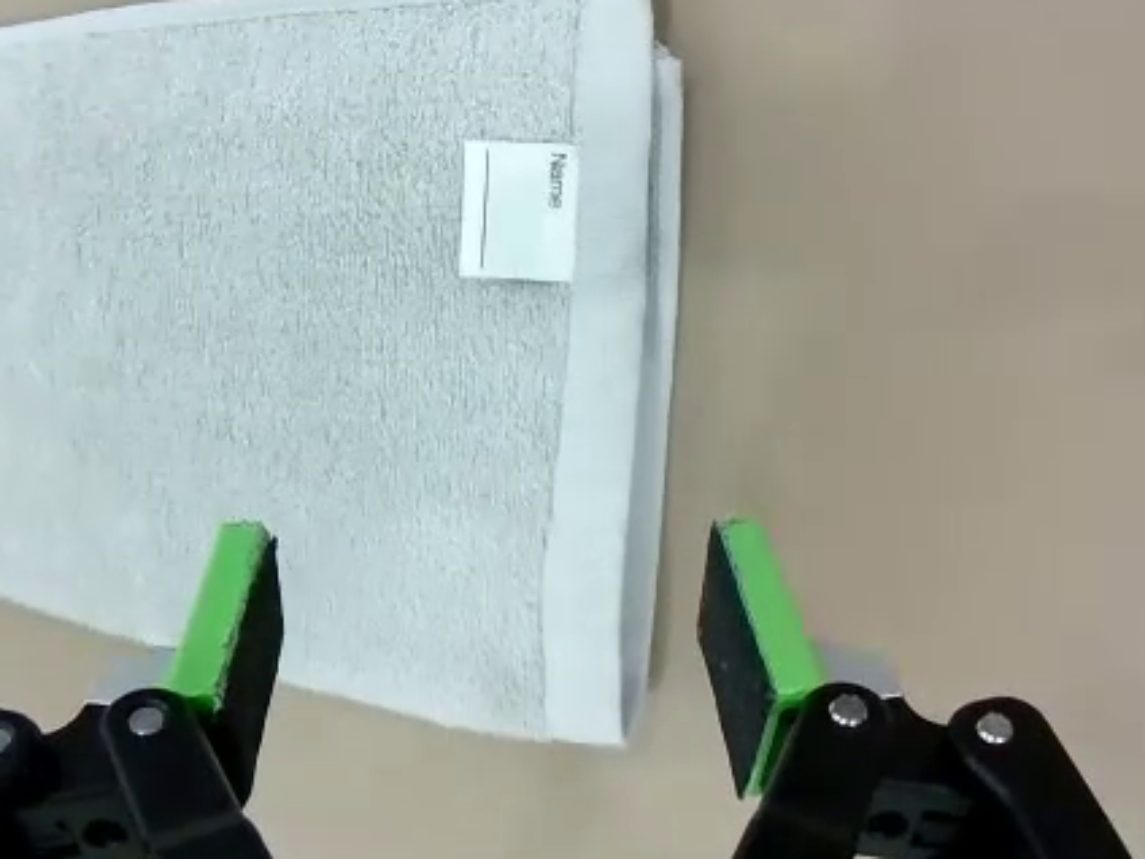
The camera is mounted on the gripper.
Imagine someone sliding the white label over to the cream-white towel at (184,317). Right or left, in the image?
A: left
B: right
A: left
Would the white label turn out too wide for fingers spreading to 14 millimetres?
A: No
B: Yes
B: Yes
